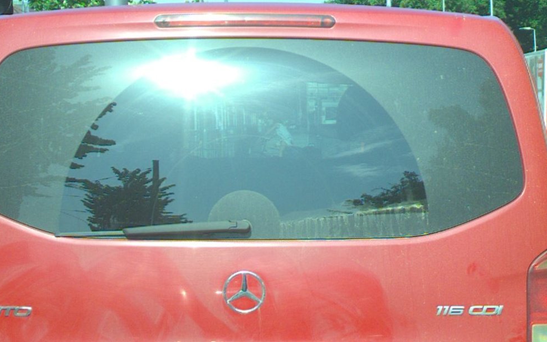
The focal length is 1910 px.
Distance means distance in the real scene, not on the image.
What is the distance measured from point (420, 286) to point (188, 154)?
0.69m

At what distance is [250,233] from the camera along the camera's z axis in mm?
4985

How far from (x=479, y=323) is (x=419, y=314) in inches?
6.2

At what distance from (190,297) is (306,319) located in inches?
12.3

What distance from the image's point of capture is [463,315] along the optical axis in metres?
4.97

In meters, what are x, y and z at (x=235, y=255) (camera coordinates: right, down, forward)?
(-0.10, 0.22, 5.02)

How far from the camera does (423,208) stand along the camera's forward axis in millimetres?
5044

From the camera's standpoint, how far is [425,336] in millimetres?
4974

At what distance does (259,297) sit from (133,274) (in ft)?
1.10

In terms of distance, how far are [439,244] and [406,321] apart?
22 cm

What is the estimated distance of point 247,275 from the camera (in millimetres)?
4994

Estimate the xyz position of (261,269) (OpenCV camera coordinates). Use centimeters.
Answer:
(-3, 26, 500)

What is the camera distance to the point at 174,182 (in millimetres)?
4956

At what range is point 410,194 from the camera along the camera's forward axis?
16.5 feet

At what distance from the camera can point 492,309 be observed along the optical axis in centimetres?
501

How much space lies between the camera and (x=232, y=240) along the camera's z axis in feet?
16.3

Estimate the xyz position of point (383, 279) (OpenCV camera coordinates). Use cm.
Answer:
(29, 28, 496)

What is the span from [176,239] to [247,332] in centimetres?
30
